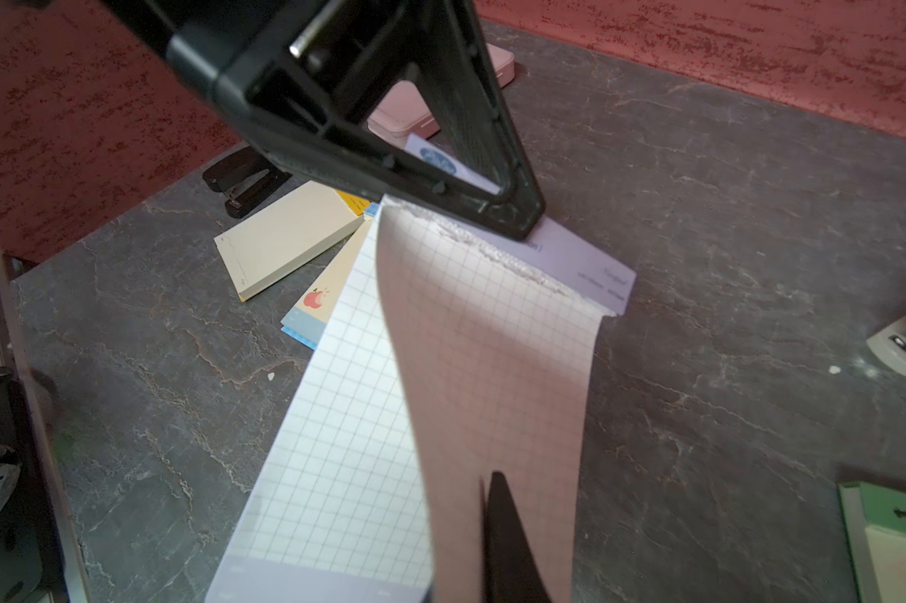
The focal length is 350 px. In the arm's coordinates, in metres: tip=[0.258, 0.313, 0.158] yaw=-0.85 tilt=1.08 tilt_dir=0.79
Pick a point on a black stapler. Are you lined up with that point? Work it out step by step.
Black stapler: pixel (241, 180)
Spot straight below the gripper: (514, 533)
Gap right in the picture ≈ -0.278 m
Gap up in the picture ≈ 0.303 m
Picture right, in the arm's axes = (cos(yaw), sin(yaw)) = (cos(-0.85), sin(-0.85)) = (0.660, -0.751)
Picture up, in the arm's axes = (-sin(yaw), cos(yaw)) = (0.751, 0.660)
Move = gap right · picture right + gap up · picture up = -0.278 · (0.660, -0.751) + 0.303 · (0.751, 0.660) = (0.044, 0.409) m
New position = tip + move = (0.258, 0.313) + (0.044, 0.409) = (0.302, 0.722) m
Distance to move = √(0.044² + 0.409²) = 0.411 m
Lined up (within 0.02 m)? 0.411 ≥ 0.02, so no
